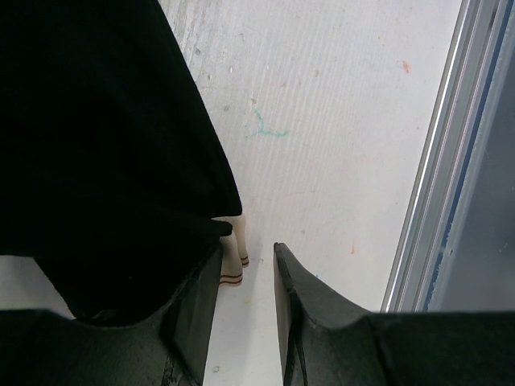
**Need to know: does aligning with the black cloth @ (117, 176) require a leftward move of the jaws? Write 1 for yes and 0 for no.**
1

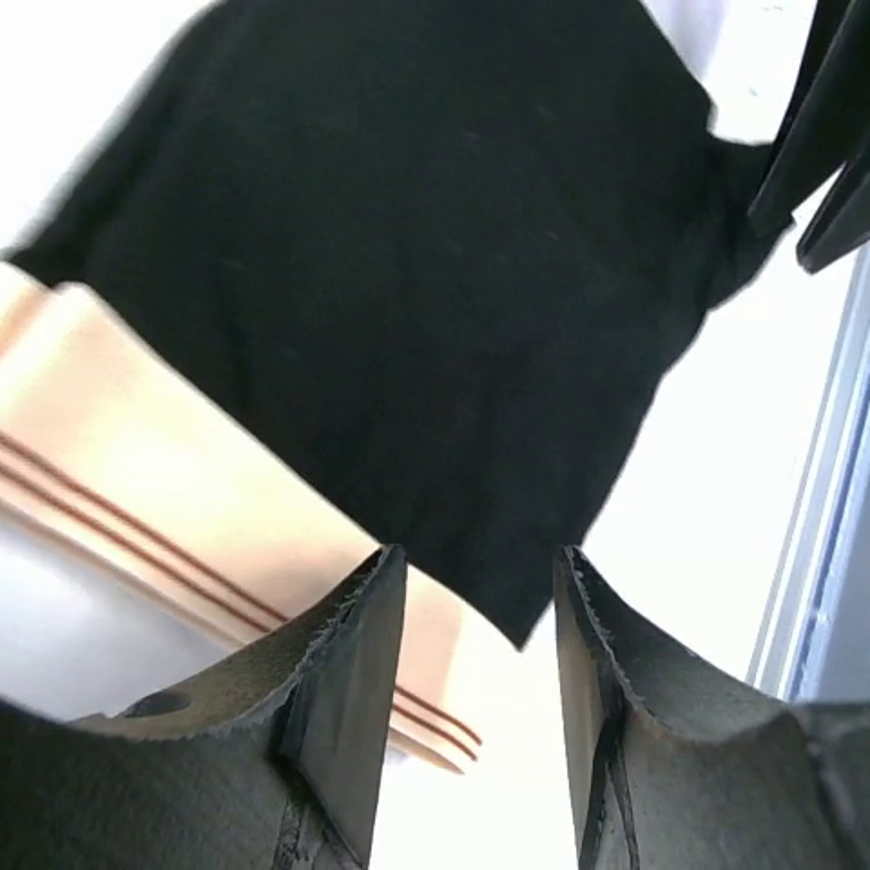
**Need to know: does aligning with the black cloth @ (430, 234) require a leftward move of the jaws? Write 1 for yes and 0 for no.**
1

